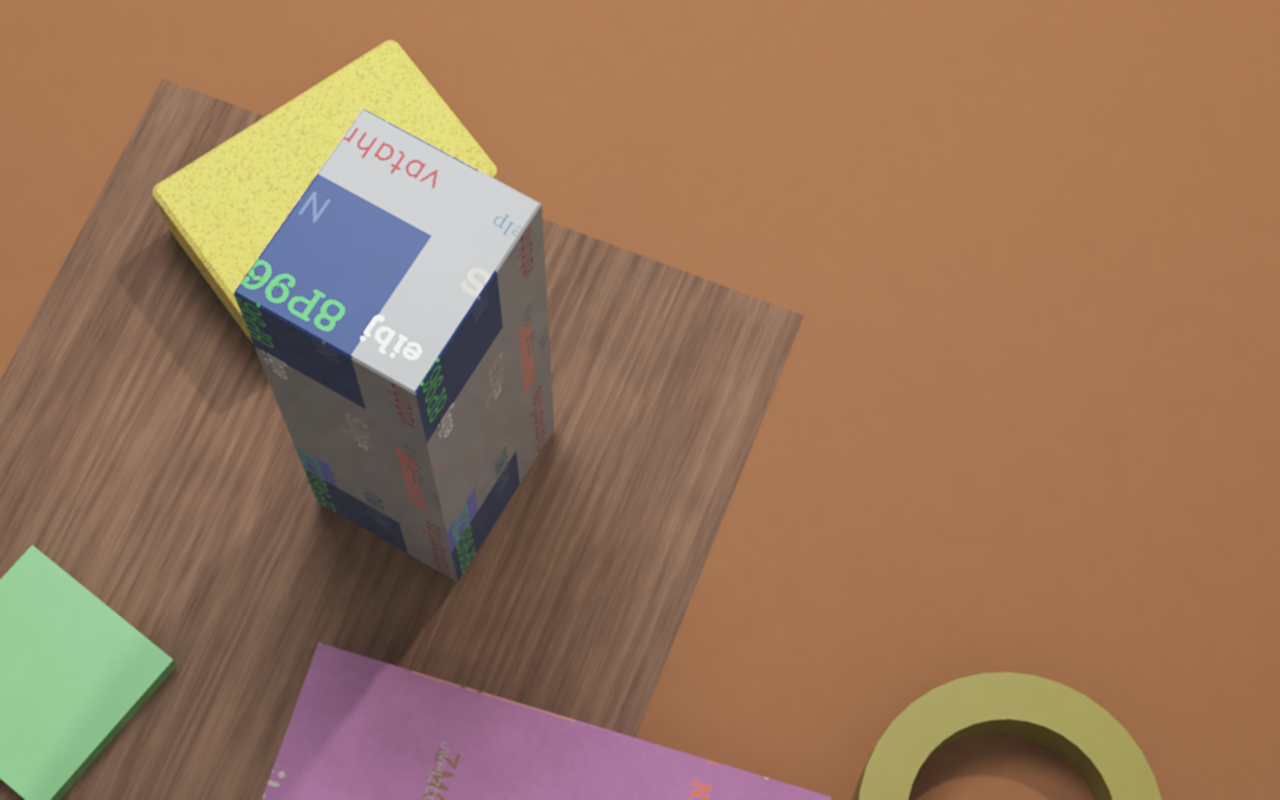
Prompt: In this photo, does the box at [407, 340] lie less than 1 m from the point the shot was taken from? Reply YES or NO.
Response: YES

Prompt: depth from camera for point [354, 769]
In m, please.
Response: 0.786 m

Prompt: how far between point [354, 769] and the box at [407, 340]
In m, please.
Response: 0.213 m

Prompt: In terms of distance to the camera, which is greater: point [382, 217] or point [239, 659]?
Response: point [239, 659]

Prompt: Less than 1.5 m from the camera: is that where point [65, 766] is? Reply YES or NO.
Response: YES

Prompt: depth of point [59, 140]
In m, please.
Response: 0.891 m

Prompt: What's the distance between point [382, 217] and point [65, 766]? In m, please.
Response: 0.269 m

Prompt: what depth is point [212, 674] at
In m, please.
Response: 0.814 m

